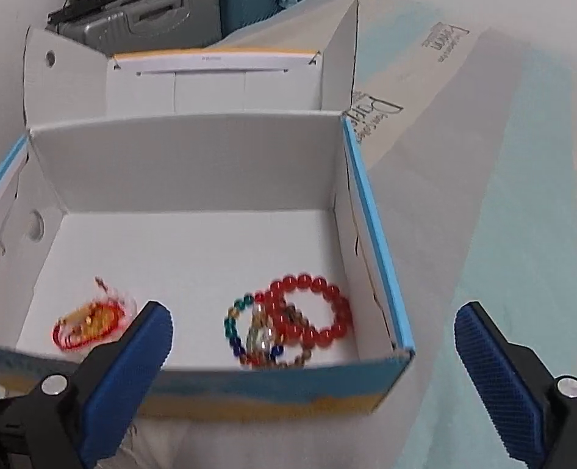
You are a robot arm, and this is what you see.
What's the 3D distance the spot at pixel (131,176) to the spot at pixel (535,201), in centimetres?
approx 51.4 cm
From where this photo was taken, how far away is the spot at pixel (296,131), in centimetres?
34.1 cm, roughly.
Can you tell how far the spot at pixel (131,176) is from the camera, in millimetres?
It's roughly 371 mm from the lens.
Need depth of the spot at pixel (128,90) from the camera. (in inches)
20.6 in, roughly.
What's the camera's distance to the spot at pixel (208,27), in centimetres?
The spot at pixel (208,27) sits about 91.3 cm away.
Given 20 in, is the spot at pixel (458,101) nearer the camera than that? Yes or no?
No.
